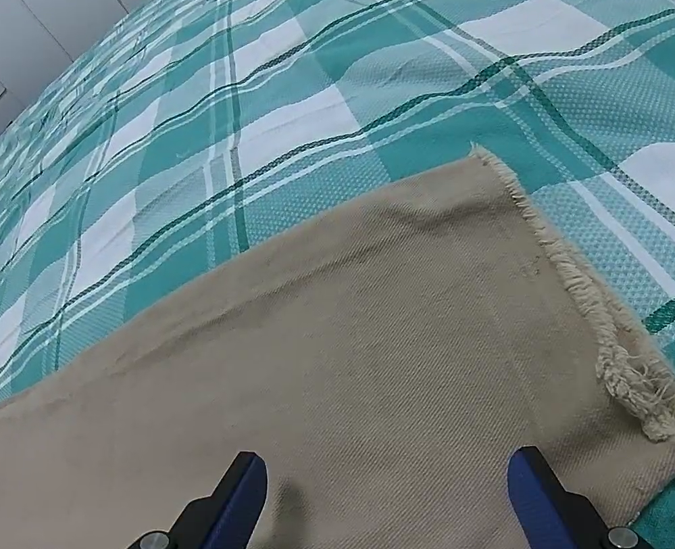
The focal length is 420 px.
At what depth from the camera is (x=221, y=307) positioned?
0.17 metres

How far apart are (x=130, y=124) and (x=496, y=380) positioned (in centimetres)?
43.6

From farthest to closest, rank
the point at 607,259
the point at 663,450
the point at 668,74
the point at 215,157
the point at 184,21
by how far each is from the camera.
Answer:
the point at 184,21 > the point at 215,157 > the point at 668,74 > the point at 607,259 > the point at 663,450

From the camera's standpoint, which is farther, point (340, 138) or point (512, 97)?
point (340, 138)

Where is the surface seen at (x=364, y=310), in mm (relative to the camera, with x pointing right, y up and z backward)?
(9, -12, -136)

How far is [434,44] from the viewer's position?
22.8cm

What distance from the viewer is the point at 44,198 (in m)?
0.42

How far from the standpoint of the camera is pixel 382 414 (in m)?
0.11

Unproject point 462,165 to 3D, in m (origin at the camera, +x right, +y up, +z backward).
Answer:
(0.047, 0.044, -0.155)

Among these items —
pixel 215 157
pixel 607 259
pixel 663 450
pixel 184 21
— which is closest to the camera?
pixel 663 450

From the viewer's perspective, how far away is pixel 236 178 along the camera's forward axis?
23.5 cm

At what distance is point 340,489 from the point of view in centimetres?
10.6

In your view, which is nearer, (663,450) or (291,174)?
(663,450)

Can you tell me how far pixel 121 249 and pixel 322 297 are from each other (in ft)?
0.60

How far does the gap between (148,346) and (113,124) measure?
364mm

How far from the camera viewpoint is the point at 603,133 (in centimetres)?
14.7

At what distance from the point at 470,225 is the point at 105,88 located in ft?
2.21

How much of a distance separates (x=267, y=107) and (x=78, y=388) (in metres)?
0.21

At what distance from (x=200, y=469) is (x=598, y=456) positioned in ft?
0.42

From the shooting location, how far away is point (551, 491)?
0.234 ft

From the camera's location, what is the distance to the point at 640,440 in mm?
77

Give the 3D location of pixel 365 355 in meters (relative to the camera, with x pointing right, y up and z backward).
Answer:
(0.008, -0.025, -0.127)

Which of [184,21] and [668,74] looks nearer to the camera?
[668,74]
